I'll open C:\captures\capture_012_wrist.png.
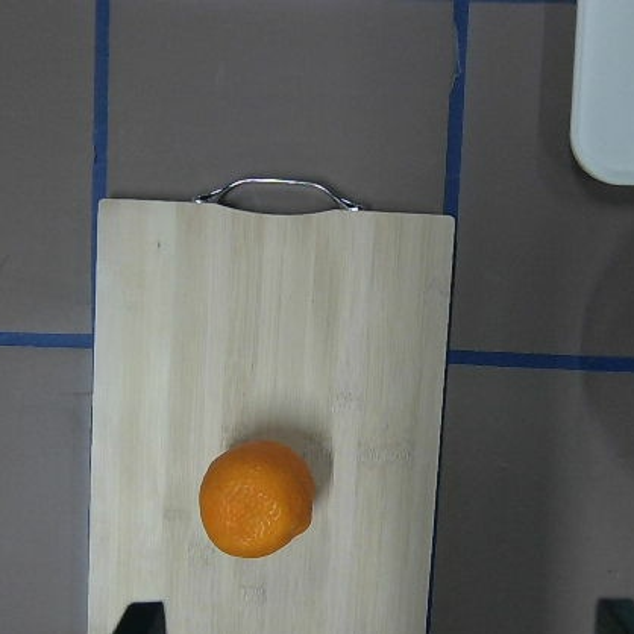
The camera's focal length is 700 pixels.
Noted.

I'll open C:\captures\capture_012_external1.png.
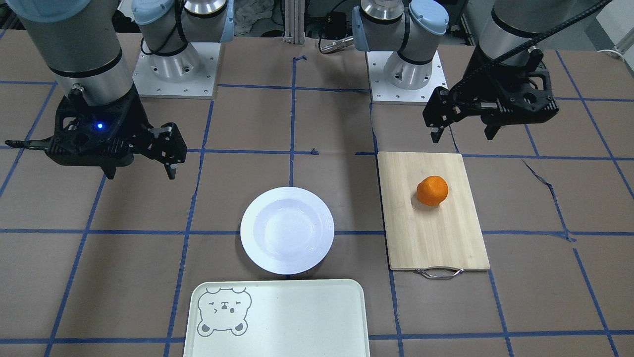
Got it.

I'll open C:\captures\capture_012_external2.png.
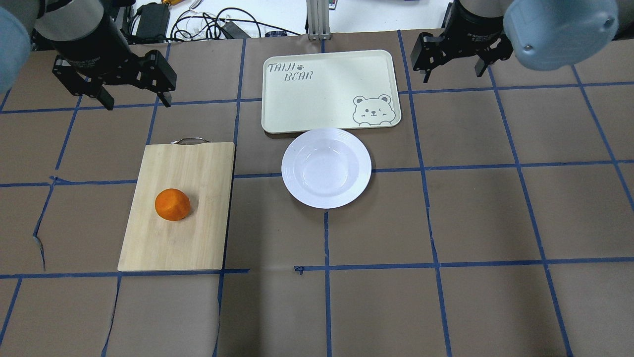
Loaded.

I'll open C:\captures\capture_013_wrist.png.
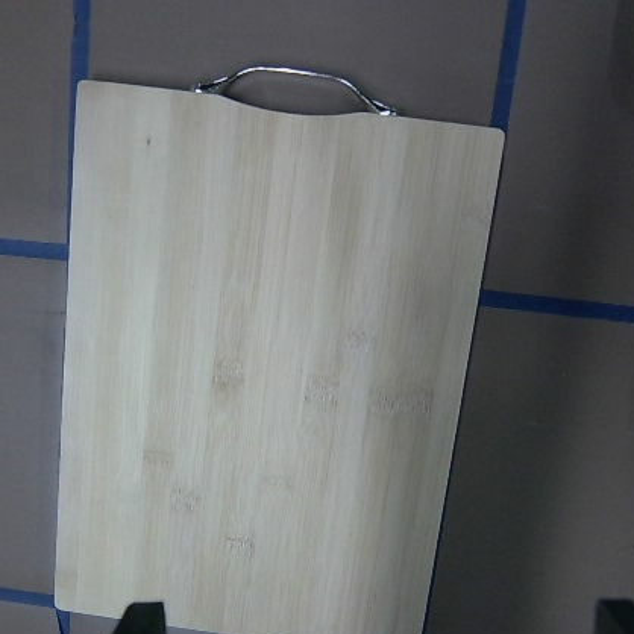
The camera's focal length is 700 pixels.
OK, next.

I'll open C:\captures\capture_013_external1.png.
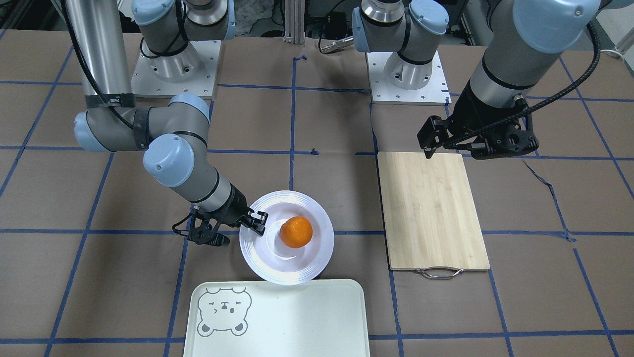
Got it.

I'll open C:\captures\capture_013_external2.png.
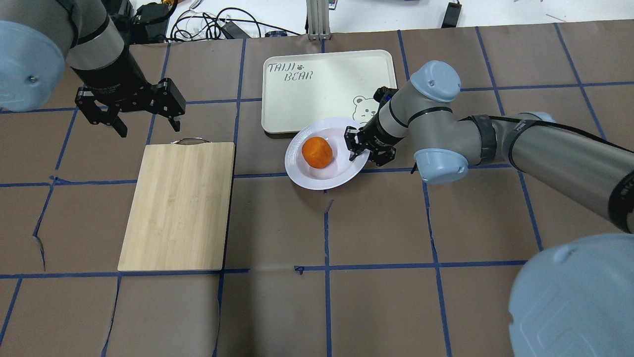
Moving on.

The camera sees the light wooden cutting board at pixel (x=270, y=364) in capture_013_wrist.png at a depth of 16.7 inches.
